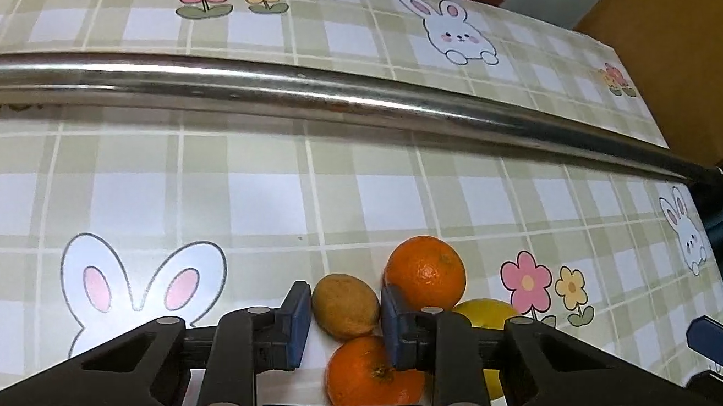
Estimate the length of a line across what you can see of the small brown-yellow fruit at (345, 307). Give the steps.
Physical size ≈ 2.7 cm
Endpoints: (345, 274), (345, 340)
Size in pixels = 340 - 274 = 66 px
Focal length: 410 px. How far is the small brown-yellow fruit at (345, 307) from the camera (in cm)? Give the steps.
Depth = focal length · physical size / size in pixels = 410 · 2.7 / 66 = 16.8 cm
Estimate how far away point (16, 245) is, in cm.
13.8
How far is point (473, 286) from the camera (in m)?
0.207
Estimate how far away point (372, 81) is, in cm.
21.0
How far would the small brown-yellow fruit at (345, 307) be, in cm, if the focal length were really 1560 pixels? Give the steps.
Depth = focal length · physical size / size in pixels = 1560 · 2.7 / 66 = 63.8 cm
